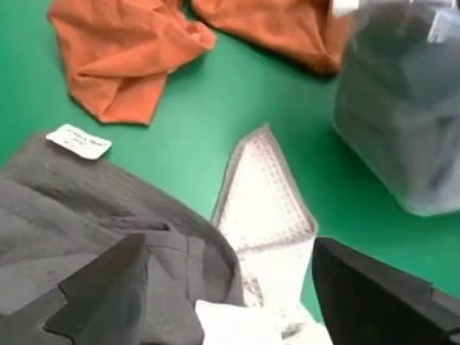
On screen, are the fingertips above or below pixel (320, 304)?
In the image, the fingertips are above pixel (320, 304).
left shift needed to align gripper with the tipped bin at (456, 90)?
no
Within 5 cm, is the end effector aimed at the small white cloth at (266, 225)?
no
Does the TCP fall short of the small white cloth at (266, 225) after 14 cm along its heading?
yes
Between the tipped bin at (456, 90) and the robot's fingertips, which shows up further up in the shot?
In the shot, the tipped bin at (456, 90) appears further up.
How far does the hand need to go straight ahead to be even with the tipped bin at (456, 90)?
Something like 0.156 m.
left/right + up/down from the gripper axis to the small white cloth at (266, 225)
Move the gripper 0.055 m to the right and 0.108 m down.
